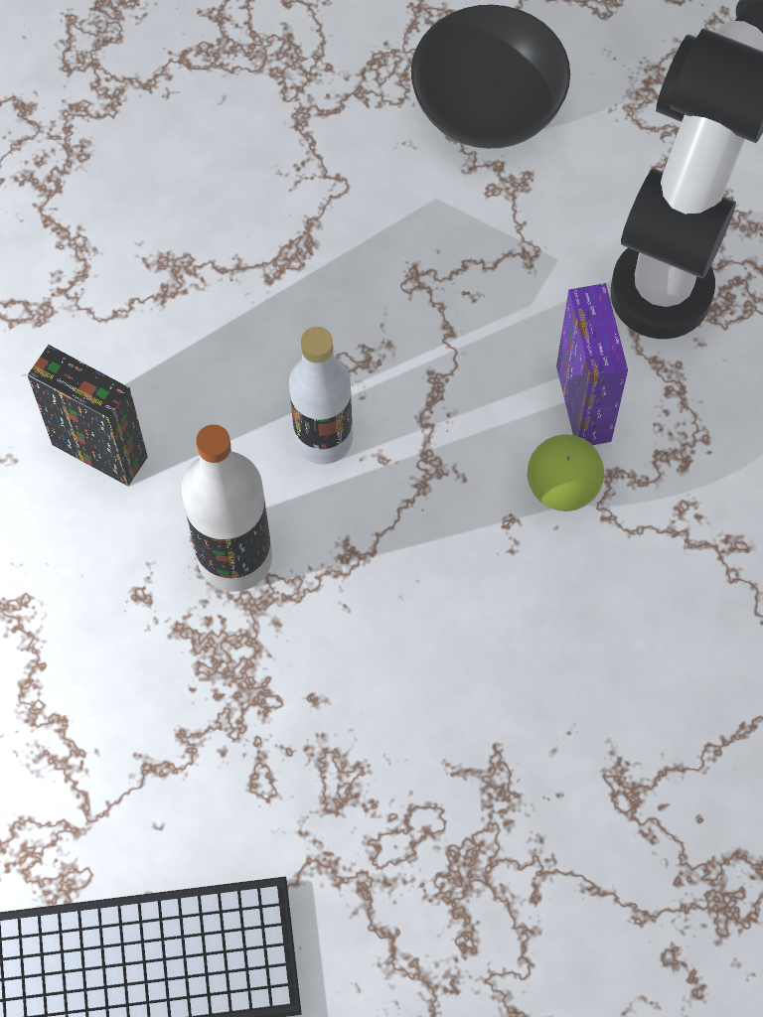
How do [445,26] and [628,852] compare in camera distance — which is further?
[445,26]

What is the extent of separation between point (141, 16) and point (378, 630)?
766mm

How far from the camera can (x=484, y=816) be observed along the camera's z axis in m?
2.199

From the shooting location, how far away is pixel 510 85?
8.173 feet

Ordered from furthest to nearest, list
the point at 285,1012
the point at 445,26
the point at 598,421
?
the point at 445,26 → the point at 598,421 → the point at 285,1012

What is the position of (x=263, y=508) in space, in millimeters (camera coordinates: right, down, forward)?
(-112, 0, 2154)

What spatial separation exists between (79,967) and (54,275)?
738mm

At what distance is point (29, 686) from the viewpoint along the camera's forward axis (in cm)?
224.9

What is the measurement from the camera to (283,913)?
2.152 m

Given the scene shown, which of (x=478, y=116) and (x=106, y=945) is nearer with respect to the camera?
(x=106, y=945)

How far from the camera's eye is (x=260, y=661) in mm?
2257

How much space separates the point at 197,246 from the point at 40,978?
789 mm

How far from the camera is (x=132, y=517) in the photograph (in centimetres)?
231.3

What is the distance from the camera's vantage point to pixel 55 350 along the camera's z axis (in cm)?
218.9

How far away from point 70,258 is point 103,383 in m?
0.293

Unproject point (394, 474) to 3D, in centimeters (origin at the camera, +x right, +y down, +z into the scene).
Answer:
(1.4, -3.5, 232.9)

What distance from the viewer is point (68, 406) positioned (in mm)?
2198
